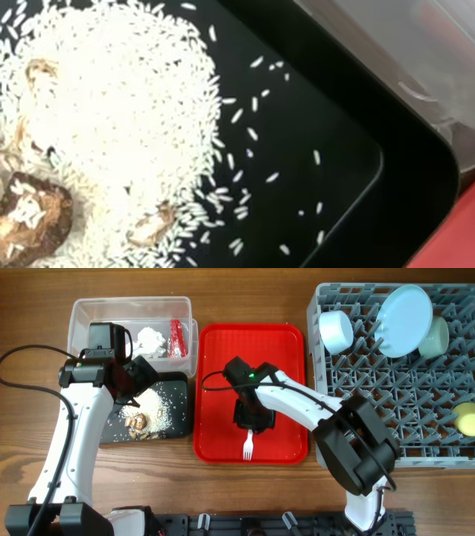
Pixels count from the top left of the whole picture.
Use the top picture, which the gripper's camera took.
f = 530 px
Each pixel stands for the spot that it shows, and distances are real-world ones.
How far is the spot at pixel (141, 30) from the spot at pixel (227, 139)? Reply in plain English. Estimated: 6.1 cm.
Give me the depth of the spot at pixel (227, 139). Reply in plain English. It's 23.7 cm away.
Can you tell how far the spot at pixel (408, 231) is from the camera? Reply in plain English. 23.3 cm, roughly.
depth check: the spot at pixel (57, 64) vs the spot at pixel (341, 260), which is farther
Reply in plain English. The spot at pixel (341, 260) is the farther one.
